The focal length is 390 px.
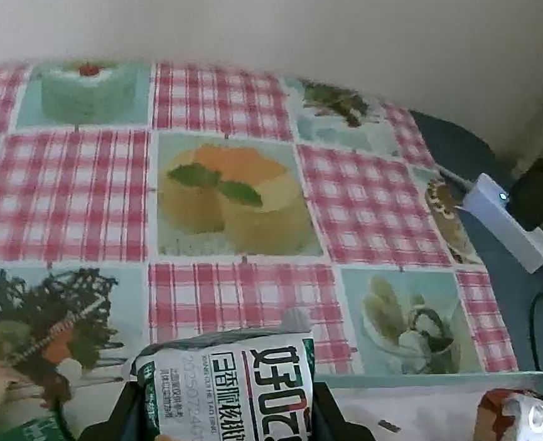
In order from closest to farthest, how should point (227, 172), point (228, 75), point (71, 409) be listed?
point (71, 409) → point (227, 172) → point (228, 75)

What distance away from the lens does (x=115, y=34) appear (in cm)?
33.3

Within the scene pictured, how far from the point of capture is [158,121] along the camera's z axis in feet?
1.000

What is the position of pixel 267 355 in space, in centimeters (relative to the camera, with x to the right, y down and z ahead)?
(-0.1, 3.9, 10.8)

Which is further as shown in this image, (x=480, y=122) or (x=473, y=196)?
(x=480, y=122)

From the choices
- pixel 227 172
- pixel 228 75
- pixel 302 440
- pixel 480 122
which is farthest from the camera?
pixel 480 122

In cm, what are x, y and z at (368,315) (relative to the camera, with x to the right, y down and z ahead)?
(6.7, 6.3, 25.2)

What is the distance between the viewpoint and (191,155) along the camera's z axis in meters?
0.295

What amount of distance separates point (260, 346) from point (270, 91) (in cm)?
30.4

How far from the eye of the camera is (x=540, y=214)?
331mm

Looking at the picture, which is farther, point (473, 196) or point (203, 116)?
point (473, 196)

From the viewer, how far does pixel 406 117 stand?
17.11 inches

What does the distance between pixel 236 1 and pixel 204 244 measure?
0.840 feet

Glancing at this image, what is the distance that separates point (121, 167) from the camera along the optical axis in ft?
0.887

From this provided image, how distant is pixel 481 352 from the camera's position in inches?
10.39

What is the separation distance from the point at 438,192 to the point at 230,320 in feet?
0.869

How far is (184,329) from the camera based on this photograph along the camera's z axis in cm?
20.8

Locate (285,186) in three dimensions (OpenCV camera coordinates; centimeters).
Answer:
(1.1, -2.7, 30.4)

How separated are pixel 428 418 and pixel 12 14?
1.603 feet

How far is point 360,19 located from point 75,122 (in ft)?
1.014

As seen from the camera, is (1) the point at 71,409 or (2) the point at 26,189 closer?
(1) the point at 71,409

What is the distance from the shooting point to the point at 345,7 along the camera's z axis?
14.46 inches

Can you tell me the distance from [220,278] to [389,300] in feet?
0.401
